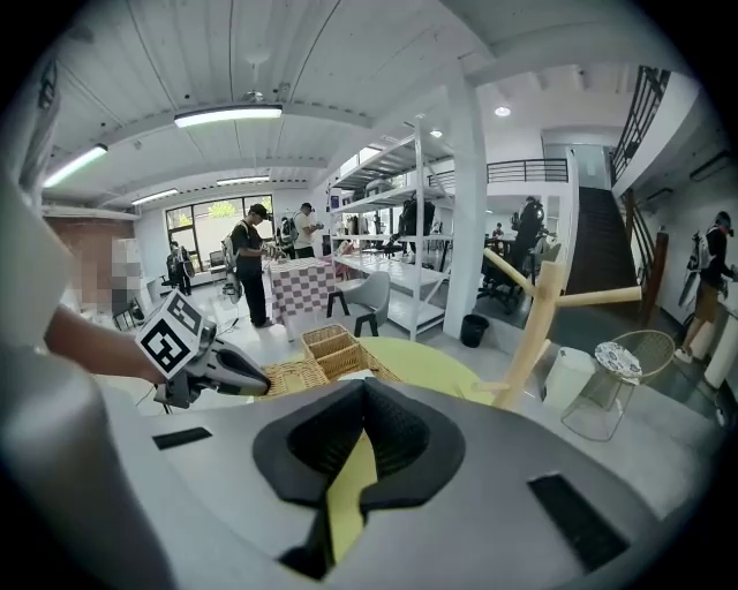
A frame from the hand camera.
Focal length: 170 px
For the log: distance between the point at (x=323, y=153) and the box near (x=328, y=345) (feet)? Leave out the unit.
13.9
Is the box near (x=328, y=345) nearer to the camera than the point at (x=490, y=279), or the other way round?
box near (x=328, y=345)
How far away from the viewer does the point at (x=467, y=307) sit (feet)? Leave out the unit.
5.2
